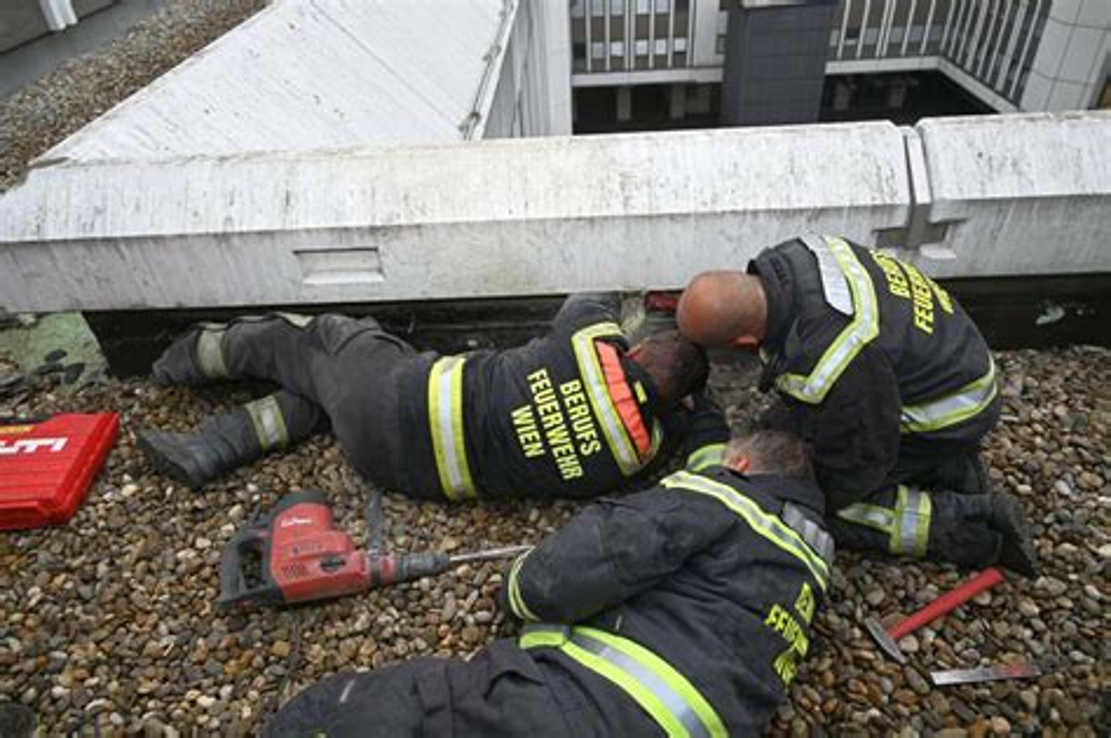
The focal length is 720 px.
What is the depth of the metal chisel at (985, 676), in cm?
224.8
